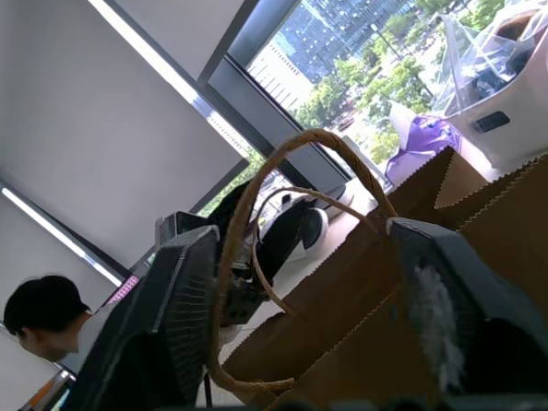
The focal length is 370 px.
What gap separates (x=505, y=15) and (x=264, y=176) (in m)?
0.50

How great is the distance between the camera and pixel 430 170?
0.780 feet

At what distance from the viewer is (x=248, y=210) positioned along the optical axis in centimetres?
12.7

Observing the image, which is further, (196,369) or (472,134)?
(472,134)

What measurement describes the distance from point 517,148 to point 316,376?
0.38m

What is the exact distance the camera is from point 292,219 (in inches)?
11.20

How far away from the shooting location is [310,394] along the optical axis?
0.16m

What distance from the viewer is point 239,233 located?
0.13 metres

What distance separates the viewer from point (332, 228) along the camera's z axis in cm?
68.4

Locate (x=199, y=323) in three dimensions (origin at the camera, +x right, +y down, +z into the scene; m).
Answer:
(-0.017, 0.027, 0.082)

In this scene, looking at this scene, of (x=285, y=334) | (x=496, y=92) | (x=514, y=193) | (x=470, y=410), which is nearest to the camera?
(x=470, y=410)

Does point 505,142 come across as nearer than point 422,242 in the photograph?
No

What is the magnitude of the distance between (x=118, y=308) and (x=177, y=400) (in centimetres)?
2.1

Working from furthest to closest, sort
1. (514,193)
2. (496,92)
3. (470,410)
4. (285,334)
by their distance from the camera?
(496,92), (285,334), (514,193), (470,410)

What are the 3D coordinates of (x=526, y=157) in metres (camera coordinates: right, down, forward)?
(0.284, -0.055, 0.405)

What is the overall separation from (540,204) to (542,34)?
364mm

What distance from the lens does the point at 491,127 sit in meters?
0.41

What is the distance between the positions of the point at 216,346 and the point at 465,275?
6.5cm

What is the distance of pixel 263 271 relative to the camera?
28.9cm

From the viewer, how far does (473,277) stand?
0.222 feet

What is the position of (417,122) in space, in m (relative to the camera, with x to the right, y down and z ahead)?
(0.226, -0.132, 0.570)

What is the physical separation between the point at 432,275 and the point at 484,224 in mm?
75

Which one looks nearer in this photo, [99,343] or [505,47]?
[99,343]
